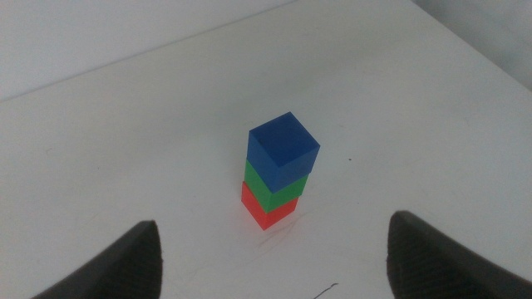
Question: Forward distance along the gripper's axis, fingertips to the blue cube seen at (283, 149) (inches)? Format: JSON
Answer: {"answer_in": 8.9}

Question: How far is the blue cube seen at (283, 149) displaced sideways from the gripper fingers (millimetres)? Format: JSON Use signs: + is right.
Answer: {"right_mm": 12}

